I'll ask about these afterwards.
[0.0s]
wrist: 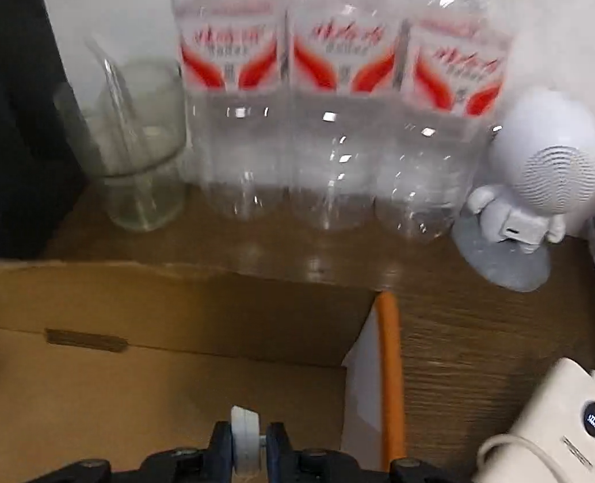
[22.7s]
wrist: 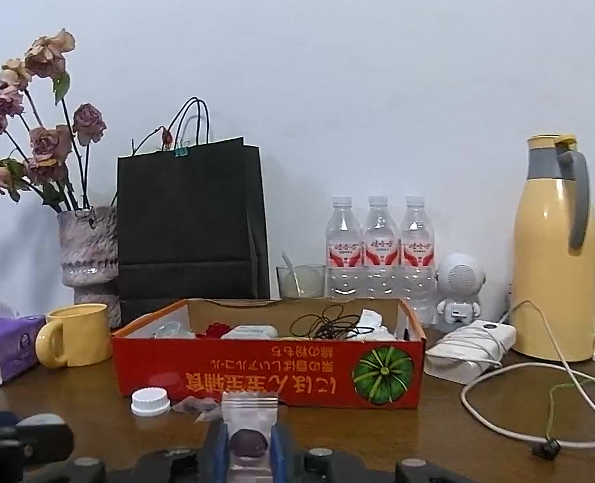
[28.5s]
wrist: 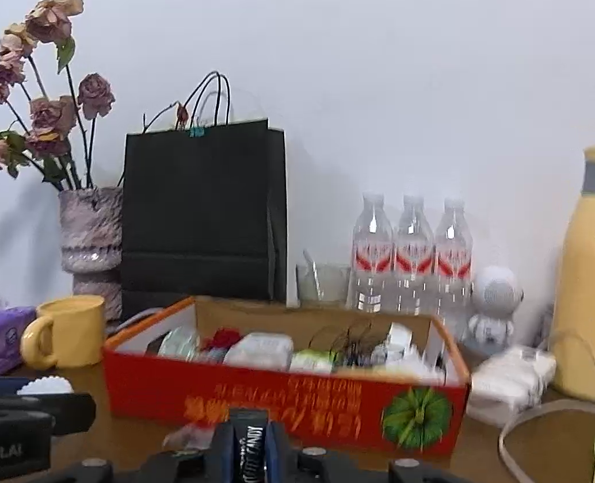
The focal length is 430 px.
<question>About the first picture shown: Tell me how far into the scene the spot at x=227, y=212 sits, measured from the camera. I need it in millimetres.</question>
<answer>316 millimetres</answer>
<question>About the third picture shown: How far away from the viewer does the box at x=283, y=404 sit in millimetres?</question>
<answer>331 millimetres</answer>
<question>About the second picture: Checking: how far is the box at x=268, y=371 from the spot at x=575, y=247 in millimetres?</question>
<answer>426 millimetres</answer>
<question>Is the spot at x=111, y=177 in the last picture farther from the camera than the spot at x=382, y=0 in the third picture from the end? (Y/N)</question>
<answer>Y</answer>
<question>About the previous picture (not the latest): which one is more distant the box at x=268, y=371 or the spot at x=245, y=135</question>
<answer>The spot at x=245, y=135</answer>
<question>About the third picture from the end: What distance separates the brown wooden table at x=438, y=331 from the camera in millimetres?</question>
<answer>253 millimetres</answer>
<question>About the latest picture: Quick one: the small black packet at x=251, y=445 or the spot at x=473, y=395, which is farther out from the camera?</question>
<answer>The spot at x=473, y=395</answer>
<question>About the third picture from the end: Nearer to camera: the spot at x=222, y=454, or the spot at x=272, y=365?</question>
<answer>The spot at x=222, y=454</answer>
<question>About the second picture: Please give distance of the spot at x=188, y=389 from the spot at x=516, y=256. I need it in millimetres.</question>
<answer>483 millimetres</answer>
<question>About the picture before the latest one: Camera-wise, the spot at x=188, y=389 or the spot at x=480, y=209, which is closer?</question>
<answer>The spot at x=188, y=389</answer>
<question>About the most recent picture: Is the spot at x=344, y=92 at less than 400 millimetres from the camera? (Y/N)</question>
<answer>N</answer>
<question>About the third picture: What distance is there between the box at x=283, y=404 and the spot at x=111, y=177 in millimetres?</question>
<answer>628 millimetres</answer>
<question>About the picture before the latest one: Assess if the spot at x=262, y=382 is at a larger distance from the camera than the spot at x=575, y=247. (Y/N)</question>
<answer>N</answer>
